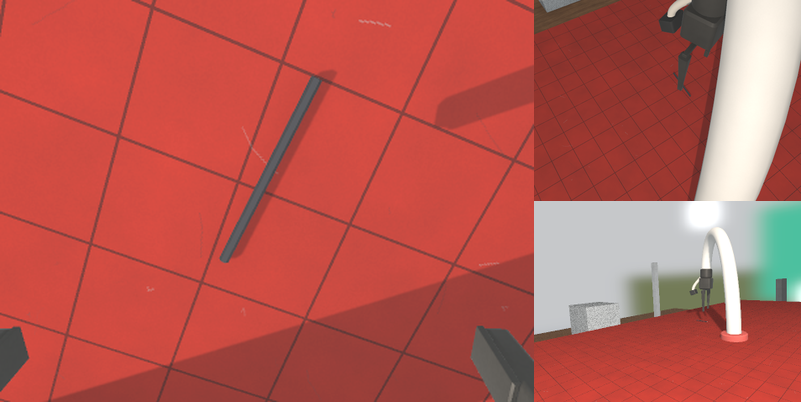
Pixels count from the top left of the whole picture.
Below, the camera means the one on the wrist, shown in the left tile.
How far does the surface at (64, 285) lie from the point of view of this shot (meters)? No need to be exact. 0.16
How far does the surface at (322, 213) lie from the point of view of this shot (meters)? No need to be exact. 0.14
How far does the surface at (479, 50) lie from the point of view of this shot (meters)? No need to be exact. 0.12
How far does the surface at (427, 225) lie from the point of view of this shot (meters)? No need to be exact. 0.14
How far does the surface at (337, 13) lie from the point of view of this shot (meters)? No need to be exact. 0.12
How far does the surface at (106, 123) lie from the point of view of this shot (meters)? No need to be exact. 0.14
